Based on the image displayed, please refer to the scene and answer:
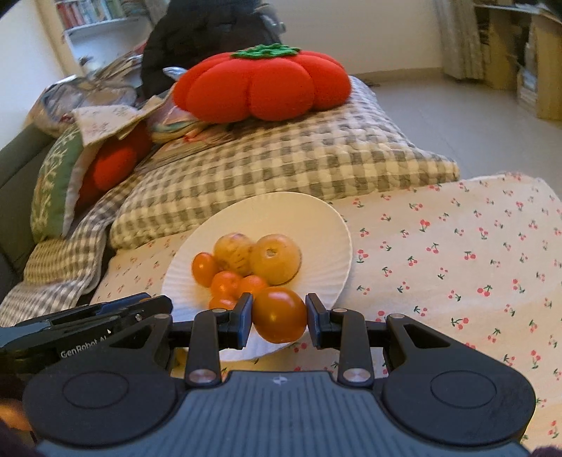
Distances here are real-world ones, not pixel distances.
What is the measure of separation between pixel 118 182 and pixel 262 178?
1.455ft

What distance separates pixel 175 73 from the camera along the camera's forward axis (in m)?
0.536

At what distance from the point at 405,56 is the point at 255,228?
2.223 m

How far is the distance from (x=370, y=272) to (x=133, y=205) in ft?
1.343

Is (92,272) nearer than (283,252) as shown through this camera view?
No

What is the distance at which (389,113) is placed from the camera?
1.347 meters

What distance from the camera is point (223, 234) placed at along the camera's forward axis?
0.328 m

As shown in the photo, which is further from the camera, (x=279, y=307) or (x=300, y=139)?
(x=300, y=139)

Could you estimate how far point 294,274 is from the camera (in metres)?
0.258

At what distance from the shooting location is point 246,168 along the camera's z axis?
37.1 cm

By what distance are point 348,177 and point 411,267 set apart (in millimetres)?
146

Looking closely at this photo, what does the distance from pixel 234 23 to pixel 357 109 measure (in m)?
0.850

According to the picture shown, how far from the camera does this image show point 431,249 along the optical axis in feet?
0.822

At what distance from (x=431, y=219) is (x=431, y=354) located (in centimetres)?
26.4

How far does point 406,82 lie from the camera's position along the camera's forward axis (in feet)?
5.410

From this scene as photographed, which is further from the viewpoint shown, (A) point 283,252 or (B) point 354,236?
(B) point 354,236

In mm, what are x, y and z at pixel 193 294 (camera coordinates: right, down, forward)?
(-97, 62, 279)

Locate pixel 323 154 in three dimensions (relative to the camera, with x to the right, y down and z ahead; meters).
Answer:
(0.061, -0.115, 0.339)

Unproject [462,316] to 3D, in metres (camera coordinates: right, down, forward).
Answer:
(0.168, 0.071, 0.188)

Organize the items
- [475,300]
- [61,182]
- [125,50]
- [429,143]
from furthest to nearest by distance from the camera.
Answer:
[125,50] > [429,143] > [61,182] > [475,300]

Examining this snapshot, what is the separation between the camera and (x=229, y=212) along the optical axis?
1.109 feet

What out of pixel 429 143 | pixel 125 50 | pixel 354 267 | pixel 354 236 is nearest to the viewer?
pixel 354 267

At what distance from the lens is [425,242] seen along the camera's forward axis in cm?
26.0
